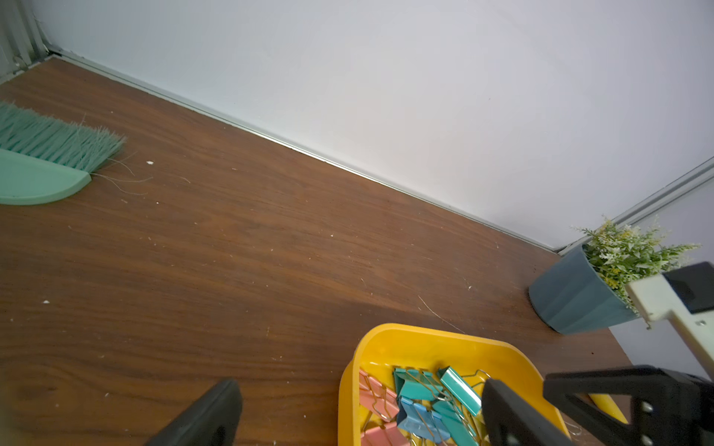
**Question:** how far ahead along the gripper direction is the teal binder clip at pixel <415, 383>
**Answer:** 11.9 cm

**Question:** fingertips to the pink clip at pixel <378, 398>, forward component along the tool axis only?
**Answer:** 9.7 cm

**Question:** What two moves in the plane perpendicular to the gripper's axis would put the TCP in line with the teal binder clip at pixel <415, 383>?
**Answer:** 6.3 cm right, 16.7 cm down

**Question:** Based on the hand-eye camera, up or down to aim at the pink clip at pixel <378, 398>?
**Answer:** down

